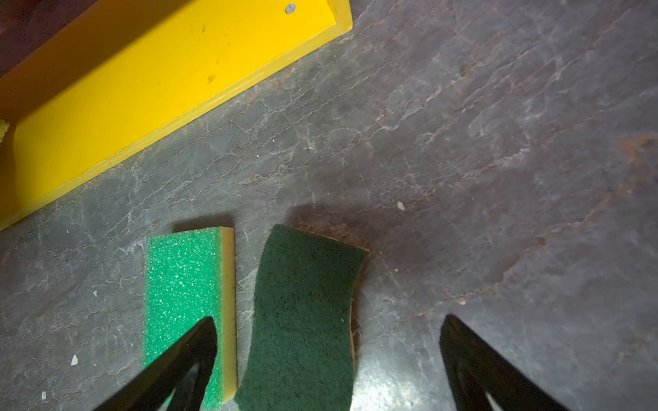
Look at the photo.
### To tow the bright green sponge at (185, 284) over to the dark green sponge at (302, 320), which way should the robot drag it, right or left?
right

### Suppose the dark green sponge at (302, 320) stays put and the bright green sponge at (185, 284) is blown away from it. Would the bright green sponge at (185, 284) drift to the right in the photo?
no

